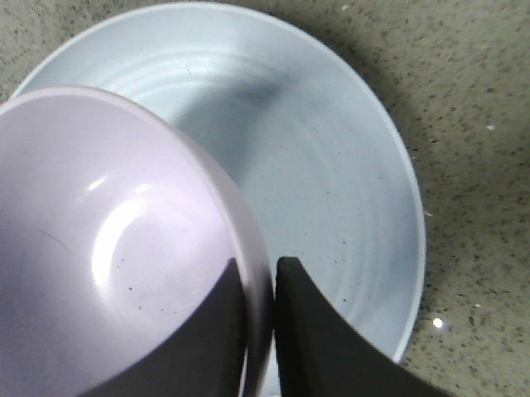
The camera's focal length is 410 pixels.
The gripper is, relative to the bowl at (100, 249) in this image, on the right.
In the image, the bowl at (100, 249) is, relative to the plate at (331, 165), on the left.
Toward the bowl at (100, 249), the plate at (331, 165) must move in the image in this vertical direction: down.
